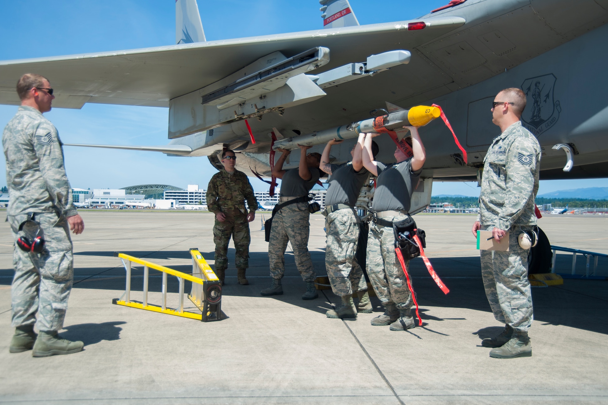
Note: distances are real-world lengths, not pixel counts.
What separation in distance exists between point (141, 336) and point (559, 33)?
4.61 metres

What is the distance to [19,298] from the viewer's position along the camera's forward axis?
3.06m

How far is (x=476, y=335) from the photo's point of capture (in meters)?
3.75

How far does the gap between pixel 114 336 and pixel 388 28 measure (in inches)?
149

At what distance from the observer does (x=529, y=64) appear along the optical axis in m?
4.05

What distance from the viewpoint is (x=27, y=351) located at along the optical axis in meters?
3.15

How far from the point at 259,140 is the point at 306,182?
272 cm

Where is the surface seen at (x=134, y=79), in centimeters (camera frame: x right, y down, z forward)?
(-234, -170, 568)

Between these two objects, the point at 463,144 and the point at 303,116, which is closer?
the point at 463,144

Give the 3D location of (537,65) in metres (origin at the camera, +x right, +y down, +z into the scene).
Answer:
(2.26, -1.33, 3.97)

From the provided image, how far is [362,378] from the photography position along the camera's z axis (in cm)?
273

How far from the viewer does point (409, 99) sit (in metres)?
5.21

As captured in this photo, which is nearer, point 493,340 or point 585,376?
point 585,376

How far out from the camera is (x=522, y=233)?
10.2ft

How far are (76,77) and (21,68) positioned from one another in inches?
26.0

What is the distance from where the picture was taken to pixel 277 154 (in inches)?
341

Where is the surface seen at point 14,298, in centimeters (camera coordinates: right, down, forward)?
(-215, 71, 307)

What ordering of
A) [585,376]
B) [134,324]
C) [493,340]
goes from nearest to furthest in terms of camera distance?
[585,376] → [493,340] → [134,324]

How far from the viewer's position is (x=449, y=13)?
430 cm

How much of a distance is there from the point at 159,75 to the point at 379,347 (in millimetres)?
4378

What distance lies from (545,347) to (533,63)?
2.64 metres

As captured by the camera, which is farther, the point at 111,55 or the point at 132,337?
the point at 111,55

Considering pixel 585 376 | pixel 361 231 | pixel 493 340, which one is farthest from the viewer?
pixel 361 231
